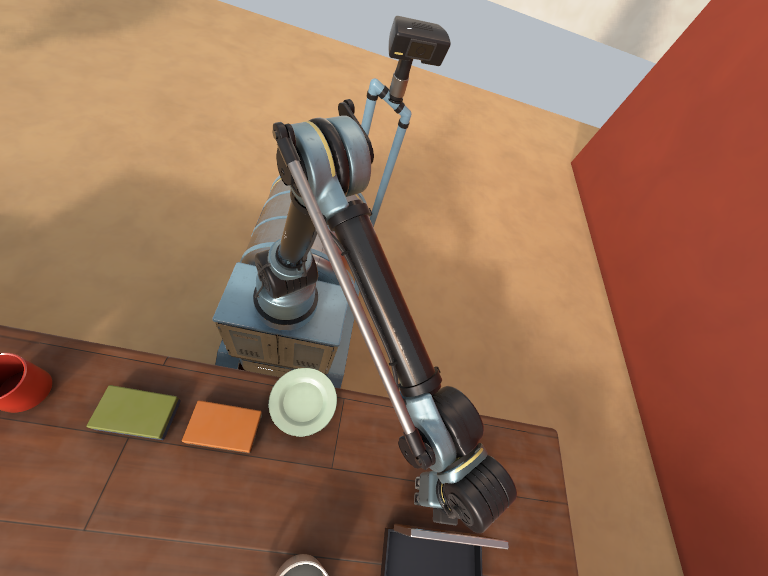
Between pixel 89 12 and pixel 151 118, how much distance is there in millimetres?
1287

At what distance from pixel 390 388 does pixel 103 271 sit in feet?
6.007

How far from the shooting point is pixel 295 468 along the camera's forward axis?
719 mm

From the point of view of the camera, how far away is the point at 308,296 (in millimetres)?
1005

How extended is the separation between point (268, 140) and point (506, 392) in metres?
2.207

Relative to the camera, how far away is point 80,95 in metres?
2.161

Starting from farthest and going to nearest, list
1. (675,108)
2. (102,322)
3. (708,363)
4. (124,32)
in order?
1. (124,32)
2. (675,108)
3. (708,363)
4. (102,322)

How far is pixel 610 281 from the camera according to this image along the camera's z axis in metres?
2.406

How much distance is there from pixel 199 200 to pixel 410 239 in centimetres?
127.4

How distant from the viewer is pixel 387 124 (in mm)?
2794

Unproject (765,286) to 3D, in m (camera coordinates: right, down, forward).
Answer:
(1.707, -0.007, 1.537)

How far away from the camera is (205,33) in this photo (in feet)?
9.242

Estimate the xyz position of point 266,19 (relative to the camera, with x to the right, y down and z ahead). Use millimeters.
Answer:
(-1080, -2468, 3157)

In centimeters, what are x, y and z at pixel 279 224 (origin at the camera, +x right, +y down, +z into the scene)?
(-36.8, -22.4, 121.0)

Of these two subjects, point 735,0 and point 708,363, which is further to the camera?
point 735,0

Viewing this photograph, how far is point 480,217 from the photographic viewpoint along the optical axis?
2498 mm

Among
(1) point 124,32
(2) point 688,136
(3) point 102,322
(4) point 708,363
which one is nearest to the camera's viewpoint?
(3) point 102,322

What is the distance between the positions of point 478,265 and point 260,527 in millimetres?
1912

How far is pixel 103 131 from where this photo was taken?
206.3 cm

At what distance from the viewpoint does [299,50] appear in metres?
3.030

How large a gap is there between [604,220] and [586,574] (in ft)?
7.277

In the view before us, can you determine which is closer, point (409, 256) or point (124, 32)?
point (409, 256)

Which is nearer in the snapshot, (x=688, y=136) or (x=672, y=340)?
(x=672, y=340)
